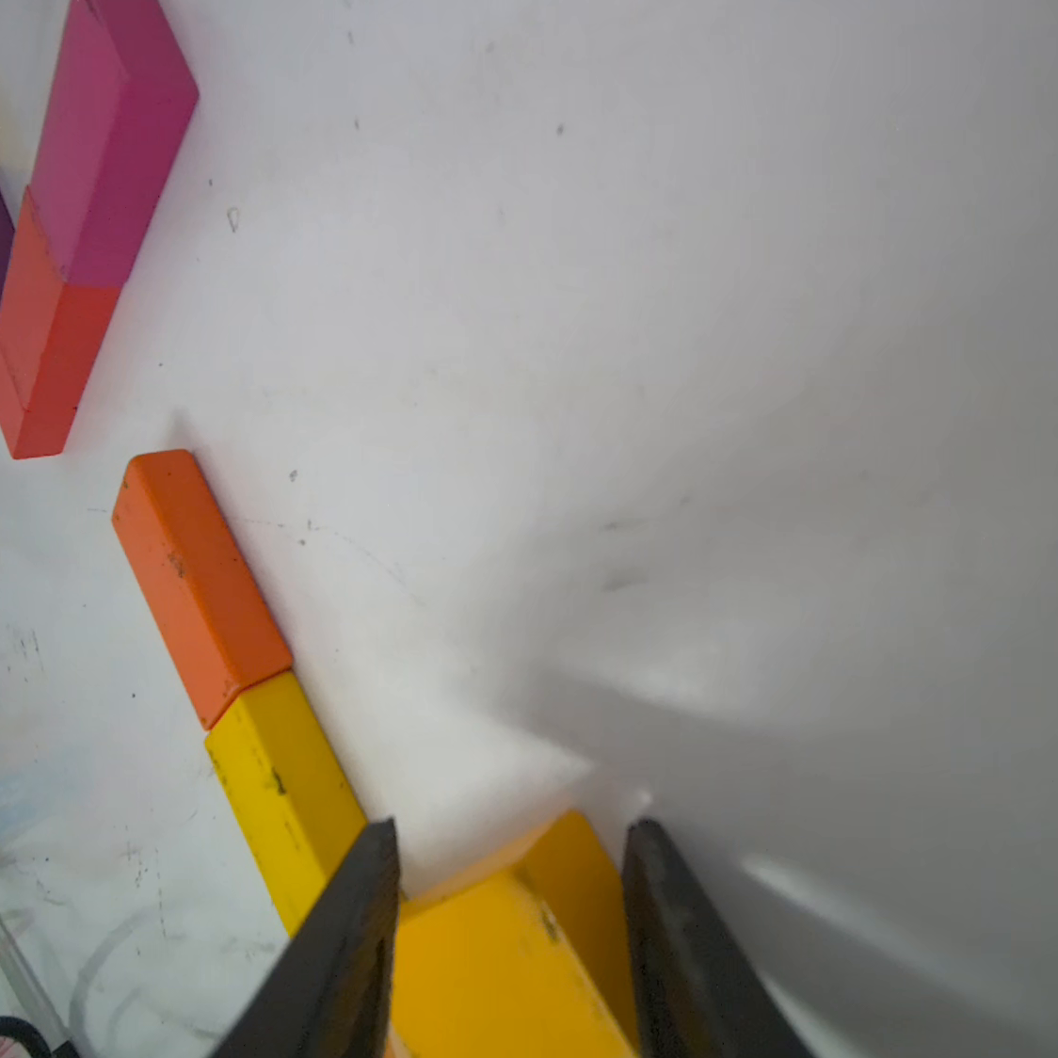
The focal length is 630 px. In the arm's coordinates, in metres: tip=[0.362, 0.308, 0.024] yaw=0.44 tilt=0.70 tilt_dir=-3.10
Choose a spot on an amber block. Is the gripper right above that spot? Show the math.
Amber block: pixel (505, 970)
Going straight down, the gripper lands at: (511, 866)
Offset right in the picture ≈ 0.000 m
Offset up in the picture ≈ -0.017 m
Picture right, in the arm's axes = (cos(yaw), sin(yaw)) = (cos(0.44), sin(0.44)) = (0.905, 0.426)
Picture up, in the arm's axes = (-sin(yaw), cos(yaw)) = (-0.426, 0.905)
Move = offset right × picture right + offset up × picture up = 0.000 × (0.905, 0.426) + (-0.017) × (-0.426, 0.905) = (0.007, -0.015) m
Goal = tip + move = (0.362, 0.308) + (0.007, -0.015) = (0.369, 0.293) m
Distance to move = √(0.007² + (-0.015)²) = 0.017 m
Lined up (within 0.02 m)? 0.017 < 0.02, so yes
